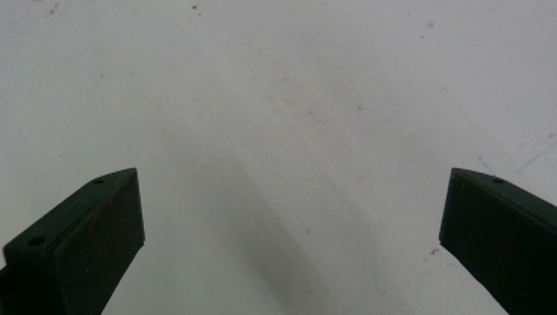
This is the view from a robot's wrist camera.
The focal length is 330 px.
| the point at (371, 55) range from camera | 0.171 m |
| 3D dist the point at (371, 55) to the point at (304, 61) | 0.034 m |
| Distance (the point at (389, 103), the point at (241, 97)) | 0.075 m |
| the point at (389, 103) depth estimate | 0.167 m |
